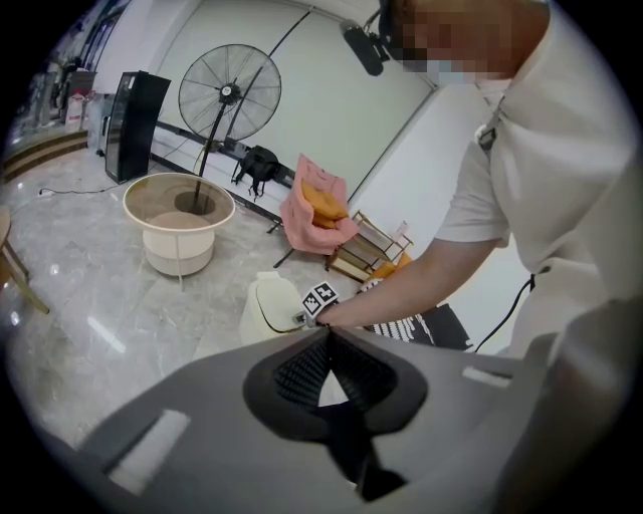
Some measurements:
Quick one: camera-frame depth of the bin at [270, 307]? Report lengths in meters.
approximately 0.545 m
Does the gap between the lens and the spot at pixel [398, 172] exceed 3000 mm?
no
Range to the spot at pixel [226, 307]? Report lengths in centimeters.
approximately 79.8 cm
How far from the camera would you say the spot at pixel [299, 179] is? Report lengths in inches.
approximately 48.0 in
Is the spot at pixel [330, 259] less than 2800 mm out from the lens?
yes
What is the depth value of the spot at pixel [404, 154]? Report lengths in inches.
approximately 53.8 in
